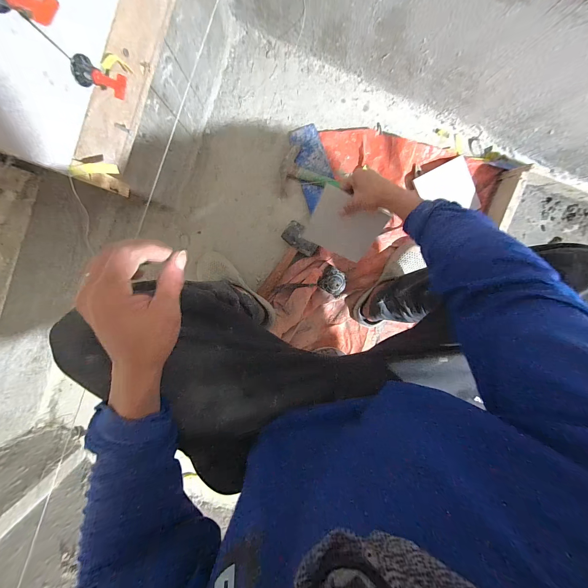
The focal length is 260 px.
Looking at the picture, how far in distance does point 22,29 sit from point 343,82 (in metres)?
0.665

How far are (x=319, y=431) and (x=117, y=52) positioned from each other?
57.2 centimetres

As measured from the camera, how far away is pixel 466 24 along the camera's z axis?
0.468 m

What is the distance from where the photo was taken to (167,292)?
24.3 centimetres

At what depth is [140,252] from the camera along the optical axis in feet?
0.747

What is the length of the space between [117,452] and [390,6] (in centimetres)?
81.6

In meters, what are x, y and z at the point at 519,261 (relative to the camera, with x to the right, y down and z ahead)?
(0.250, -0.036, 0.293)

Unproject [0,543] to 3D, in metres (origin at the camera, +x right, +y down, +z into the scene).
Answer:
(-0.643, 0.546, 0.580)

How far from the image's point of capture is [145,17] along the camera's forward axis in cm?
38.5

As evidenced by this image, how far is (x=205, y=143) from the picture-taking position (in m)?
0.710

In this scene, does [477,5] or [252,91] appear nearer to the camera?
[477,5]

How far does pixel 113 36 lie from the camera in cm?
35.0

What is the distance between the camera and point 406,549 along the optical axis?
0.159 metres

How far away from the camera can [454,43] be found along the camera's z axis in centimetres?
50.7

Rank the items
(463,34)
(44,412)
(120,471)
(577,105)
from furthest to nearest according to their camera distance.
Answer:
(44,412) → (577,105) → (463,34) → (120,471)

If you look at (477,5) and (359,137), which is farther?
(359,137)

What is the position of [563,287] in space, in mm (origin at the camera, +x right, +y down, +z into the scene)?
(270, -7, 265)

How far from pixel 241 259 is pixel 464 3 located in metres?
0.668

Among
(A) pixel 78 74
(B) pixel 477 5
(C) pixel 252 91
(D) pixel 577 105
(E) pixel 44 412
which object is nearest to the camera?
(A) pixel 78 74

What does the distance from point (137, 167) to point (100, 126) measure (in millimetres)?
174

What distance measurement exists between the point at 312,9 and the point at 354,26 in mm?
95

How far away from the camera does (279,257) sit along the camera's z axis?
0.758 m

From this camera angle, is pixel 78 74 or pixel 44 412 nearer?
pixel 78 74
